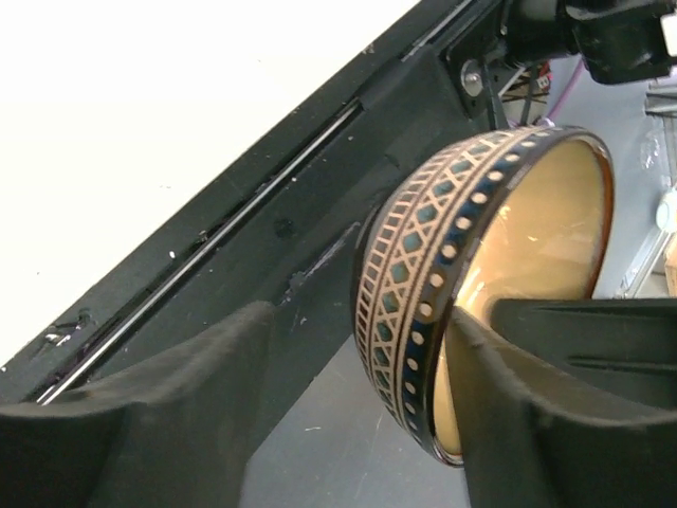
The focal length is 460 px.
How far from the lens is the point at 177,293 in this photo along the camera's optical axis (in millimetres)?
296

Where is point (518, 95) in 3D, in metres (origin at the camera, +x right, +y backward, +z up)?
(0.185, -0.456, 0.162)

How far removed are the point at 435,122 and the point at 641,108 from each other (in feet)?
1.42

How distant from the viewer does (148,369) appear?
0.303 feet

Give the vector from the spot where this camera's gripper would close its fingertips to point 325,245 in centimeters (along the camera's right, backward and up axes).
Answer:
(-1.6, -20.2, 2.6)

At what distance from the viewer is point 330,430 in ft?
1.27

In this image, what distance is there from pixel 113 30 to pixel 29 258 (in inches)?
5.01

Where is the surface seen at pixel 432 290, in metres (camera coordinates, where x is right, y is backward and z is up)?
(0.023, -0.110, -0.009)

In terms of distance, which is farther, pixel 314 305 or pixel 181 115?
pixel 314 305

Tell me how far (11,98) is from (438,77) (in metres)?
0.30

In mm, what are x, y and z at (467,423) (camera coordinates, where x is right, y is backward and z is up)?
(29, -101, -38)

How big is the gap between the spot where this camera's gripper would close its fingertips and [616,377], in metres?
0.10

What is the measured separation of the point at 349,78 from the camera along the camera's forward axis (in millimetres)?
341

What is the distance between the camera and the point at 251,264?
12.62 inches

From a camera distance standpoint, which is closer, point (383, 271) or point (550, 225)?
point (383, 271)

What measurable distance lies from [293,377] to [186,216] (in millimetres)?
147

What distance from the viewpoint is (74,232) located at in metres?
0.26

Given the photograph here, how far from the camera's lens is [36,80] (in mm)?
235

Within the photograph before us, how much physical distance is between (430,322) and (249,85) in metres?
0.23

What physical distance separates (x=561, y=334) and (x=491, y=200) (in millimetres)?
94

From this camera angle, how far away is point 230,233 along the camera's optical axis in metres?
0.31

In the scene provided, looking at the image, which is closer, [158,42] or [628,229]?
[158,42]

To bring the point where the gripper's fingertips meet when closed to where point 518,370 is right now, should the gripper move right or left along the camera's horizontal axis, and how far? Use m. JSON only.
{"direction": "right", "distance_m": 0.029}

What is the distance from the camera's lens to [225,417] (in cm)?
10.0

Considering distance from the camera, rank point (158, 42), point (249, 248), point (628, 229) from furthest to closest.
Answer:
point (628, 229) > point (249, 248) > point (158, 42)

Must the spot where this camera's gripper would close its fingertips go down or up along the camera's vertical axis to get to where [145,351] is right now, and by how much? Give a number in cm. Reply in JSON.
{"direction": "down", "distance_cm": 4.2}

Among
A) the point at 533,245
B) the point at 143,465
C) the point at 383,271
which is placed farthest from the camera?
the point at 533,245
